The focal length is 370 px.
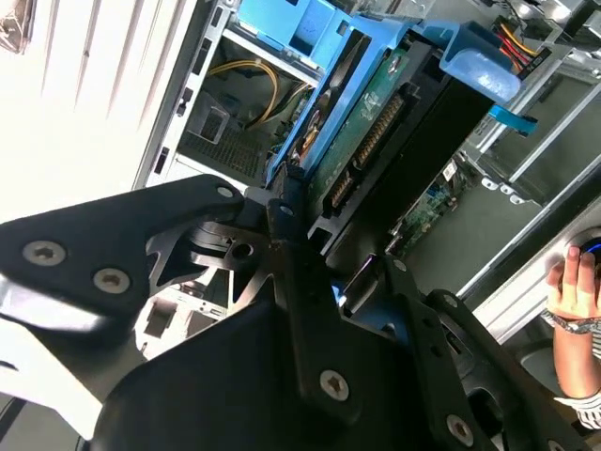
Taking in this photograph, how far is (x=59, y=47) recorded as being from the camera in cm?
42.1

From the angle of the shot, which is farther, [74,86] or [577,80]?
[74,86]

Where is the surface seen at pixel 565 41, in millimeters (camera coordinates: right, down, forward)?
(212, -144, 292)

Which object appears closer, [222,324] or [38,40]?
[222,324]

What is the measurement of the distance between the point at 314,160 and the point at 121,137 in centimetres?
40.6

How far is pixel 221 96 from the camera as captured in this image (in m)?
0.44

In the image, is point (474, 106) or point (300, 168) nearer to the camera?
point (474, 106)

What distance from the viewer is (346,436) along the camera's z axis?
6.1 centimetres

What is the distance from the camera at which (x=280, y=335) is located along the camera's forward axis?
7.4cm

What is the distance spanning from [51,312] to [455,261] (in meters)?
0.46

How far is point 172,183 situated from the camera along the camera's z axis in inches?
3.97

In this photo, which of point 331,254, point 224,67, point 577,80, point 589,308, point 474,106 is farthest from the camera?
point 589,308

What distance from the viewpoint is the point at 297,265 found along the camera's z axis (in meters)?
0.09

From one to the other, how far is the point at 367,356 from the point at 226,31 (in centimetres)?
25.4

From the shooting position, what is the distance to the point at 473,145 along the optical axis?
34.5 centimetres

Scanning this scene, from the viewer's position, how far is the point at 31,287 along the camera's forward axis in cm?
6.0

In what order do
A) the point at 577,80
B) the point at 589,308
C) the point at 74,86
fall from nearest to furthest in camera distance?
the point at 577,80, the point at 74,86, the point at 589,308

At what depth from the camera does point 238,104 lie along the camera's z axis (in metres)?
0.45

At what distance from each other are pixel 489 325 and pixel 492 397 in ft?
2.14

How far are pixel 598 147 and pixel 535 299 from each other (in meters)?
0.37

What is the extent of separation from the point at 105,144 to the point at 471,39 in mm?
490

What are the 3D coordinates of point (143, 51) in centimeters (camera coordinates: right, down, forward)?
(-17.8, -19.8, 42.3)

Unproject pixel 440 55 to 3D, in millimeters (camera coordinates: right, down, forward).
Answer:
(39, -46, 102)
